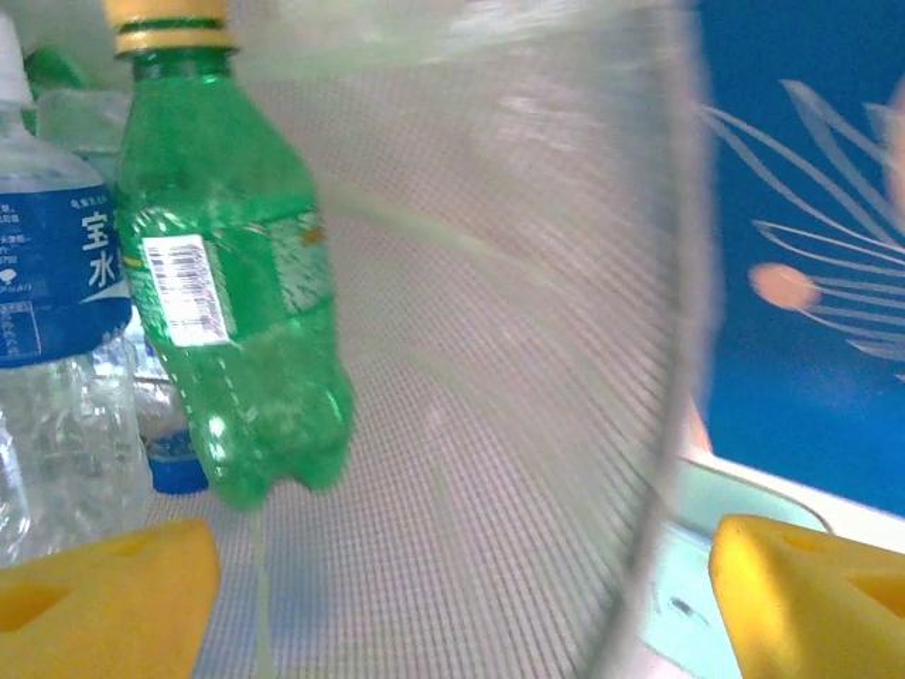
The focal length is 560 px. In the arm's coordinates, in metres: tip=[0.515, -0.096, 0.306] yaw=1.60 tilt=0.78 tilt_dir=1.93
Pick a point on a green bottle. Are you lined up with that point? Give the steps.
Green bottle: at (218, 215)
Going straight down, the gripper lands at: (232, 407)
Error right in the picture ≈ 0.000 m
Error up in the picture ≈ 0.055 m
Picture right, in the arm's axes = (cos(yaw), sin(yaw)) = (cos(1.60), sin(1.60)) = (-0.029, 1.000)
Picture up, in the arm's axes = (-sin(yaw), cos(yaw)) = (-1.000, -0.029)
Move = error right × picture right + error up × picture up = 0.000 × (-0.029, 1.000) + 0.055 × (-1.000, -0.029) = (-0.055, -0.002) m
Goal = tip + move = (0.515, -0.096) + (-0.055, -0.002) = (0.460, -0.098) m
Length of the move = √((-0.055)² + (-0.002)²) = 0.055 m
Lined up (within 0.02 m)? 0.055 ≥ 0.02, so no
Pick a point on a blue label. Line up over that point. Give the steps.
Blue label: at (64, 289)
Going straight down, the gripper lands at: (232, 407)
Error right in the picture ≈ -0.035 m
Error up in the picture ≈ 0.037 m
Picture right, in the arm's axes = (cos(yaw), sin(yaw)) = (cos(1.60), sin(1.60)) = (-0.029, 1.000)
Picture up, in the arm's axes = (-sin(yaw), cos(yaw)) = (-1.000, -0.029)
Move = error right × picture right + error up × picture up = -0.035 × (-0.029, 1.000) + 0.037 × (-1.000, -0.029) = (-0.036, -0.036) m
Goal = tip + move = (0.515, -0.096) + (-0.036, -0.036) = (0.479, -0.132) m
Length of the move = √((-0.036)² + (-0.036)²) = 0.051 m
Lined up before the move (within 0.02 m)? 0.051 ≥ 0.02, so no
